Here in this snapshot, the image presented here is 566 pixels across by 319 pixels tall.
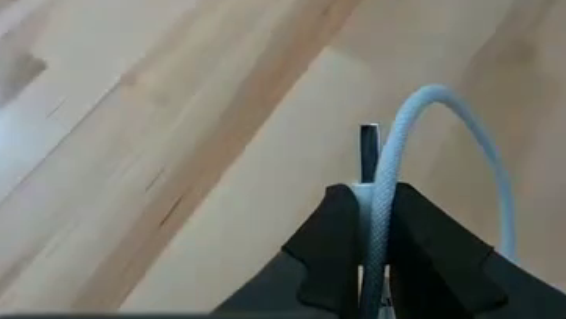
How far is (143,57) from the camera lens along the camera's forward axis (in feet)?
1.04

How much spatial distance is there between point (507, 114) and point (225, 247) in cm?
16.9

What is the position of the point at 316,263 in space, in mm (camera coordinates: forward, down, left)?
(71, 14, -5)

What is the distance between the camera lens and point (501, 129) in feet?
0.89

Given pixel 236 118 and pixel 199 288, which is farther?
pixel 236 118

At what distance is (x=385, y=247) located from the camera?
94mm

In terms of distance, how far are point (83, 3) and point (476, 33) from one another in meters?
0.26

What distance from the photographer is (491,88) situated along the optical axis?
28.2cm

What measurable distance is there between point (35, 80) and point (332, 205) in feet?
0.92

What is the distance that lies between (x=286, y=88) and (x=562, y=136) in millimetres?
156

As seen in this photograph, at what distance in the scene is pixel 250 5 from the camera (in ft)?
1.07

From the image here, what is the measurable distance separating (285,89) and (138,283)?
0.13 m

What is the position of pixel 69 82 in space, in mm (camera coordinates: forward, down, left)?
(315, -47, 129)

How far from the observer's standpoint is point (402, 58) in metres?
0.30

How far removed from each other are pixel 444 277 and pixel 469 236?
0.01 m

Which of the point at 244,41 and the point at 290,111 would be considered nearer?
the point at 290,111

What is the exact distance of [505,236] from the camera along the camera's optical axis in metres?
0.24

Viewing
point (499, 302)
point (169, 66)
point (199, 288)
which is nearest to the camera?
point (499, 302)

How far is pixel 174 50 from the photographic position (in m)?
0.32

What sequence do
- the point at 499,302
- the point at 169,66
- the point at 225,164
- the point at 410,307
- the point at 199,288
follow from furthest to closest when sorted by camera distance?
the point at 169,66
the point at 225,164
the point at 199,288
the point at 410,307
the point at 499,302

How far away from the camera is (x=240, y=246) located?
0.26 m

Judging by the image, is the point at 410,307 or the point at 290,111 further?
the point at 290,111

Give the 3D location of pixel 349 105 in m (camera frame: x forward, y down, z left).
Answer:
(0.287, -0.031, -0.038)
